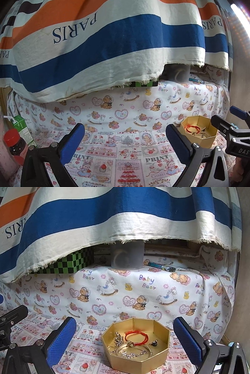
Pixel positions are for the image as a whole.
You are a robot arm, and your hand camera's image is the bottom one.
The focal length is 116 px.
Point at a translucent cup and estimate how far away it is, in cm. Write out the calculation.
Position in the image: (127, 258)
Opposite edges: (110, 255), (143, 255)
Size in the image = 143 − 110 = 33 px
Real size ≈ 7.5 cm
Distance = focal length × real size ÷ size in the image = 116 × 7.5 ÷ 33 = 26.4 cm
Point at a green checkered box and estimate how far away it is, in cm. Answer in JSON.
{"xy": [69, 264], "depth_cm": 21.6}
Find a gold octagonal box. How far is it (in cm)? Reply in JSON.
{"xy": [140, 362], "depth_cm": 13.0}
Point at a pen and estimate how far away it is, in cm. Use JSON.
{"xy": [161, 266], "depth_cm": 25.7}
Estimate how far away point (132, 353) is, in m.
0.187
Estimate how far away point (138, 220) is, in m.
0.162
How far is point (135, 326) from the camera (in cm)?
25.3
